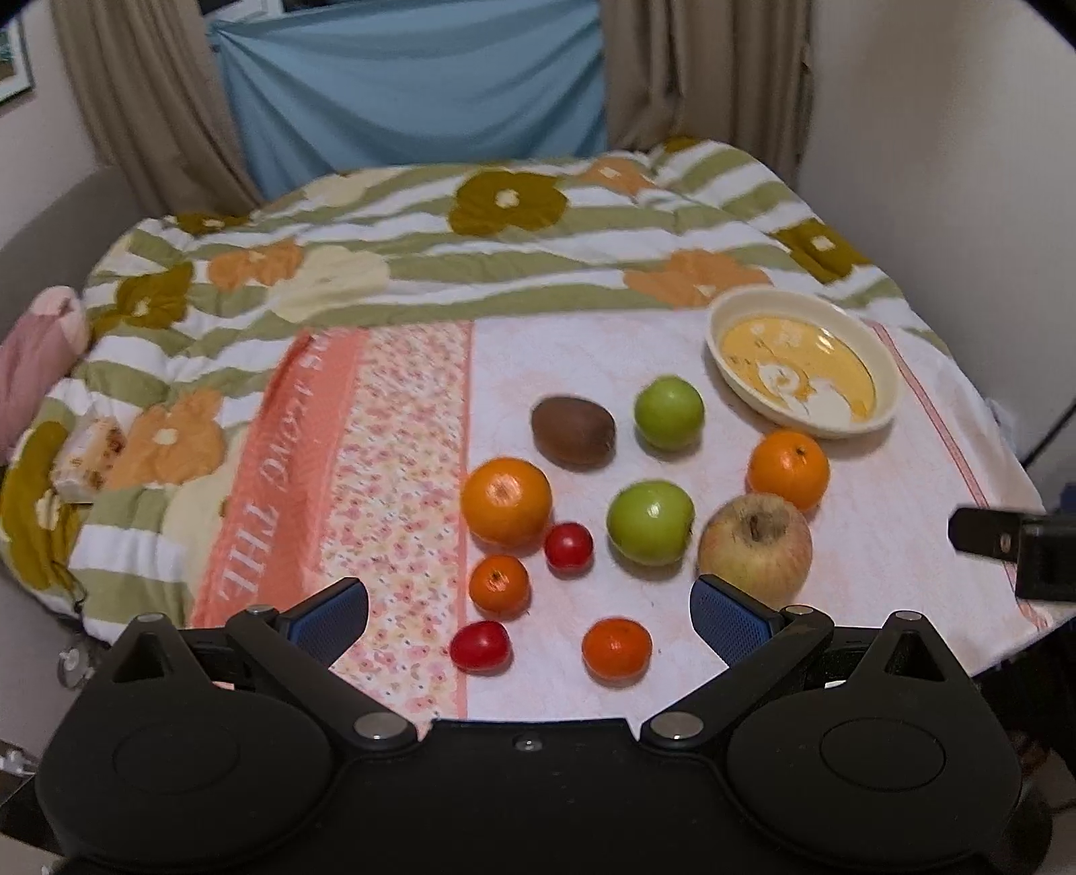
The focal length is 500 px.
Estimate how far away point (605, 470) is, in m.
0.37
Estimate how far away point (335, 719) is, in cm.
6.2
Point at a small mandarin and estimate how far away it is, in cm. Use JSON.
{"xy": [617, 648], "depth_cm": 25.5}
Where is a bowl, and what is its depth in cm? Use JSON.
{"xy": [881, 377], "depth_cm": 38.5}
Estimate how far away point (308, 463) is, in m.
0.38
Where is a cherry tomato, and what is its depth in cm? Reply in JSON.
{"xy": [478, 646], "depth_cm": 26.9}
